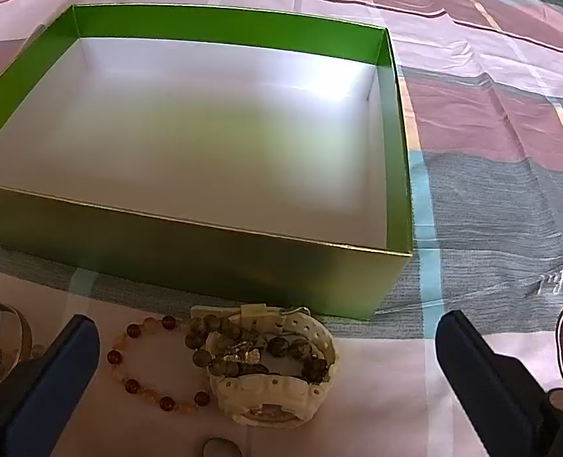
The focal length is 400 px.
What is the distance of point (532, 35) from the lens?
0.473 metres

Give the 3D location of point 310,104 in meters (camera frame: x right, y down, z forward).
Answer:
(0.024, -0.101, 0.320)

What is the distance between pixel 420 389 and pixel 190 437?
0.401ft

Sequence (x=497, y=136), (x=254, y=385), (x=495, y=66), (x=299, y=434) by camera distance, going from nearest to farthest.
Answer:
1. (x=254, y=385)
2. (x=299, y=434)
3. (x=497, y=136)
4. (x=495, y=66)

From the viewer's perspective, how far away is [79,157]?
0.892 feet

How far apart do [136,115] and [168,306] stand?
167 mm

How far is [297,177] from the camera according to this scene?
27.5cm

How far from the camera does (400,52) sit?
0.388 meters

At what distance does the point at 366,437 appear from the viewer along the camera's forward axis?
0.183 metres

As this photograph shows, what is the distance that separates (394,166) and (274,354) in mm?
119

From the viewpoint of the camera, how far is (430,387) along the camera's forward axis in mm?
198

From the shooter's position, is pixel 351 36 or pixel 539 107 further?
pixel 539 107

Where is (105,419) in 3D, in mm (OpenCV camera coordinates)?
(-89, 99, 177)

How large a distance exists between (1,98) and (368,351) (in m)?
0.292

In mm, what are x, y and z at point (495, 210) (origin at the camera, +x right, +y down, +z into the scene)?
(159, -12, 271)

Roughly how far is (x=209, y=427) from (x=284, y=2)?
1.496 ft

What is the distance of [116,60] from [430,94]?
29.2cm

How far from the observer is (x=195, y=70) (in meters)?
0.324

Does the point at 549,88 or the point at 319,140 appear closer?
the point at 319,140

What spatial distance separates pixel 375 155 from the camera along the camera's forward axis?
0.278 m

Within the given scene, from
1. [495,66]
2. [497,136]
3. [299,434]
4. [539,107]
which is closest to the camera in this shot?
[299,434]

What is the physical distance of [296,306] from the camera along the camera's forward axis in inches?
8.43

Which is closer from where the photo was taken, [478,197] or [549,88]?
[478,197]
